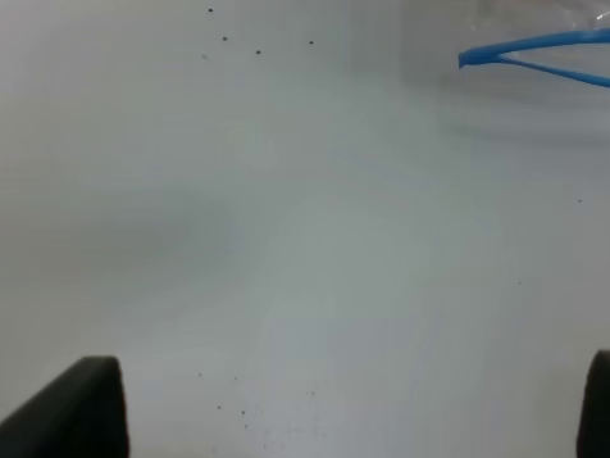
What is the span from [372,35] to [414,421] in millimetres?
266

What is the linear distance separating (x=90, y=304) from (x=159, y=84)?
15.9 cm

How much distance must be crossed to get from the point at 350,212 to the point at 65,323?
159mm

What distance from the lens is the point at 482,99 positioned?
1.576ft

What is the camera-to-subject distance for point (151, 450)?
1.159 feet

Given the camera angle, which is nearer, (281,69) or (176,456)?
(176,456)

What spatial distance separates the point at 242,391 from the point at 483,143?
0.678ft

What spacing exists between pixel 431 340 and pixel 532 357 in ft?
0.16

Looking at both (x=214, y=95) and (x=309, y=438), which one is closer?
(x=309, y=438)

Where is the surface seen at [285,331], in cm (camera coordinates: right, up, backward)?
(-1.0, -5.1, -38.7)

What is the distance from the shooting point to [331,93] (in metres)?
0.48

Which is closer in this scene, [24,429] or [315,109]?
[24,429]

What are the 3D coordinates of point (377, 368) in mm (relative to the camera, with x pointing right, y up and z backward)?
(35, -67, -373)

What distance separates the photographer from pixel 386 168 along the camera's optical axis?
0.45 meters

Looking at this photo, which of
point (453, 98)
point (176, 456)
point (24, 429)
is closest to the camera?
point (24, 429)

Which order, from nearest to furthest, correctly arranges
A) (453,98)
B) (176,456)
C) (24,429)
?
(24,429)
(176,456)
(453,98)

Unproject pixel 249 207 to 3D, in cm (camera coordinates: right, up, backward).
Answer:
(-3.1, 1.2, -43.5)

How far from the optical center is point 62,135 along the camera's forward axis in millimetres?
469

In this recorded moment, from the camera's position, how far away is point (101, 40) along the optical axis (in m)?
0.51

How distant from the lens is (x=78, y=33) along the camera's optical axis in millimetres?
517

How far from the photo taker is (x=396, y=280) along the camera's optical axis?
403 mm

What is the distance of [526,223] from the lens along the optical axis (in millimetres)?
423

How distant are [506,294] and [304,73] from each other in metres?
0.19
